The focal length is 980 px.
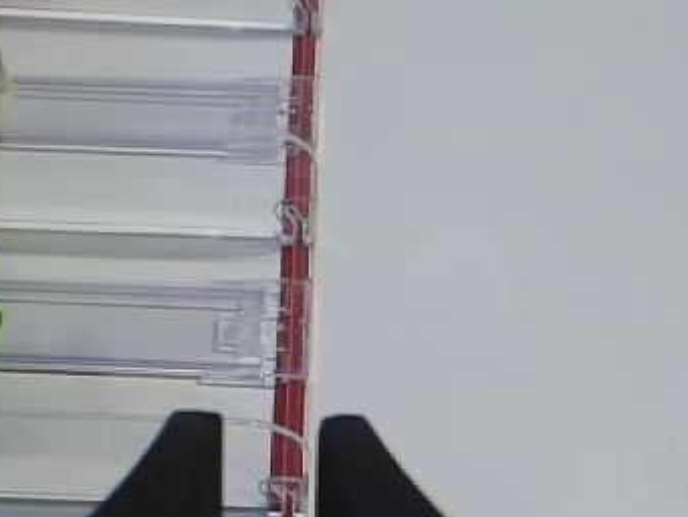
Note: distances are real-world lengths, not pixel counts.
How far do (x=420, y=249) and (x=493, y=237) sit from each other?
28mm

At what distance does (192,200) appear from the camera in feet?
1.212

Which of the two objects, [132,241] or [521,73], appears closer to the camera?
[132,241]

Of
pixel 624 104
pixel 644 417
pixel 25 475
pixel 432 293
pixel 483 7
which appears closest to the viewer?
pixel 25 475

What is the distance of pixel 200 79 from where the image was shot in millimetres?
409

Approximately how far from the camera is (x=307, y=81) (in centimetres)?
41.1

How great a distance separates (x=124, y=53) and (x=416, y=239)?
154 mm

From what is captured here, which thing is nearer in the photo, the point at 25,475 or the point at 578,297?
the point at 25,475

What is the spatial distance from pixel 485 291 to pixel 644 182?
0.084 metres

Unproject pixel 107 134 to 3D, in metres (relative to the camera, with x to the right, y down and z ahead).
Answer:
(-0.094, -0.050, 0.388)

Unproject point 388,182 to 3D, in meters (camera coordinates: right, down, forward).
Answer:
(0.017, -0.029, 0.380)

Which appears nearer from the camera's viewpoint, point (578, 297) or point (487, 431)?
point (487, 431)

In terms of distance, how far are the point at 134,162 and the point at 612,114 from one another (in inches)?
7.62

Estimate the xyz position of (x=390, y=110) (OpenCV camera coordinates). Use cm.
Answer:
(1.9, -6.1, 40.4)

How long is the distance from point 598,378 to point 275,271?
0.380ft

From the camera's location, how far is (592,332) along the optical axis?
0.344 meters

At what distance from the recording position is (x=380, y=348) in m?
0.335

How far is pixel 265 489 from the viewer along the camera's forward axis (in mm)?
302

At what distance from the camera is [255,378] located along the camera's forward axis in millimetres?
325

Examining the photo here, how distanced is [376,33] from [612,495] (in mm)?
221

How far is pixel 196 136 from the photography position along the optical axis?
0.389 meters

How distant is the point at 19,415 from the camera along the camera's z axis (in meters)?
0.310

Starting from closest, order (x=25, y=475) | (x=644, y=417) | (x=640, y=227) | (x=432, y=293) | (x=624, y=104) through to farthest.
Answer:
(x=25, y=475)
(x=644, y=417)
(x=432, y=293)
(x=640, y=227)
(x=624, y=104)
